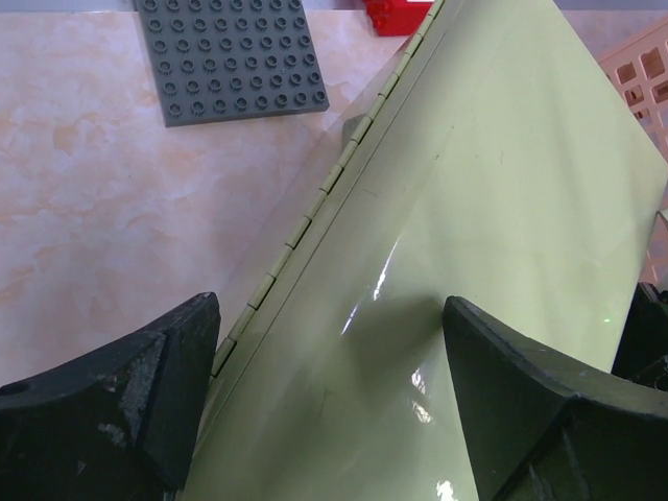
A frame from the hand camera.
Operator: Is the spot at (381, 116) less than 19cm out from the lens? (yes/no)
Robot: yes
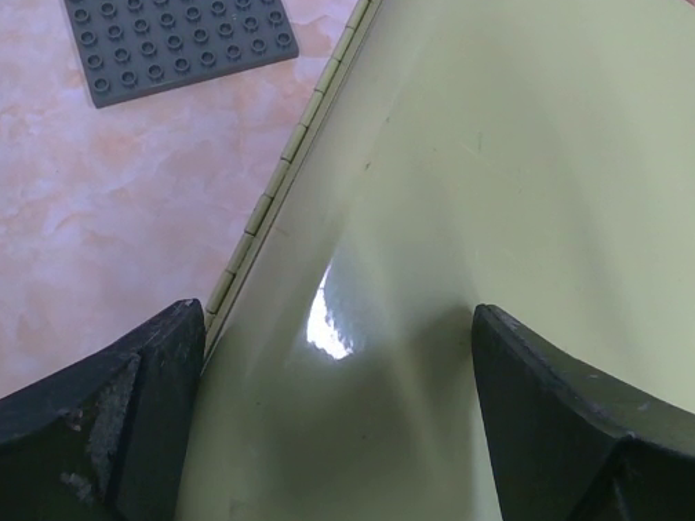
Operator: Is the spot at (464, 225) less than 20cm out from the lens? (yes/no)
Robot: yes
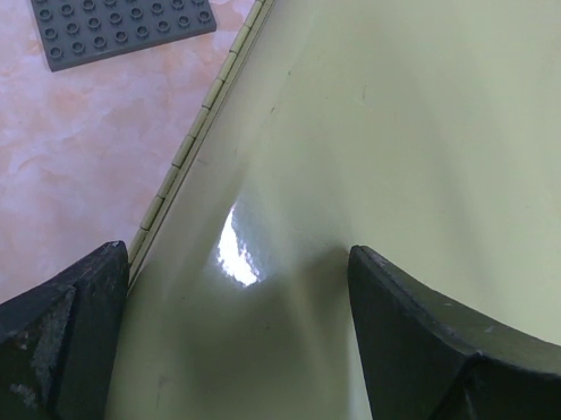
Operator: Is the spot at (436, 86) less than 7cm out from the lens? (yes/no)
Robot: no
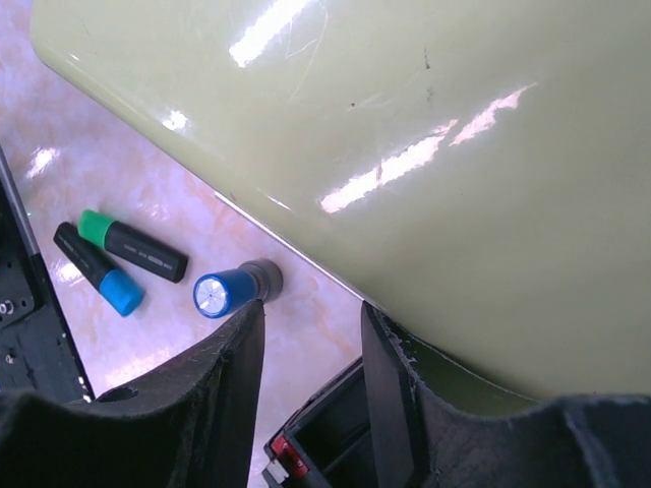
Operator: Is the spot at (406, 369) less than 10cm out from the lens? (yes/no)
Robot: yes
